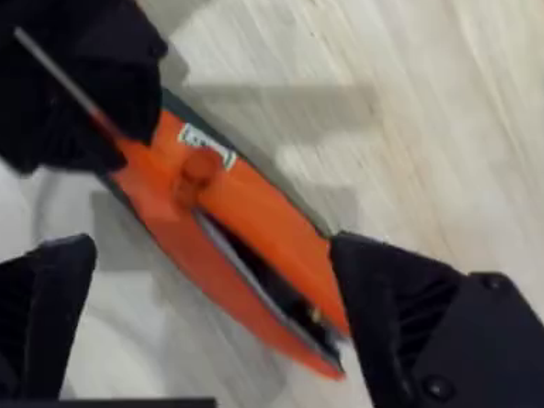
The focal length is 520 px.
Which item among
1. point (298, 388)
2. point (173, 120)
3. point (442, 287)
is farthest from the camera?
point (298, 388)

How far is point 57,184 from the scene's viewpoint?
1.133 feet

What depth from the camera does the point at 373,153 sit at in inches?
14.97

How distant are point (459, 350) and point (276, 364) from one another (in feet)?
0.97

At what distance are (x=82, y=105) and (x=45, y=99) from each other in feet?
0.07

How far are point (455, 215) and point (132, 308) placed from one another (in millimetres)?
248

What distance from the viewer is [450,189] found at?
1.299 feet

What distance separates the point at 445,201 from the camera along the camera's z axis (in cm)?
39.7

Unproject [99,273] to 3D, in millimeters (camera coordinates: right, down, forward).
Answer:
(-125, 50, 362)

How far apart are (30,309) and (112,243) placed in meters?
0.23

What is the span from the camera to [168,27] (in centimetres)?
33.9

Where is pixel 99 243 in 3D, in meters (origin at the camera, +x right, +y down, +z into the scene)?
(-0.123, 0.028, 0.358)

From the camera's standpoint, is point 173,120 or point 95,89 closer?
point 95,89

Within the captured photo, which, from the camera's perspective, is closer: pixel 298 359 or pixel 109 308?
pixel 298 359

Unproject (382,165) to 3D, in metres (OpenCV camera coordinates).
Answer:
(0.078, -0.027, 0.383)

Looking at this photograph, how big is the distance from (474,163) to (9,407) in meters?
0.37

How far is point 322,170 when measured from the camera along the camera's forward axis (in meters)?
0.38

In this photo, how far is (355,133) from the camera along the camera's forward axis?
1.231ft

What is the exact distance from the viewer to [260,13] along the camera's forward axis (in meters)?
0.35

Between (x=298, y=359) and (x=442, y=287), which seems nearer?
(x=442, y=287)

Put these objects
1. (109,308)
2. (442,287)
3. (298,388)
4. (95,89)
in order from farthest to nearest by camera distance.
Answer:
(298,388) > (109,308) > (95,89) > (442,287)

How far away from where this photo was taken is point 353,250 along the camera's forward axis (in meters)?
0.17

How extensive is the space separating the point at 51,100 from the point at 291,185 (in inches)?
7.83
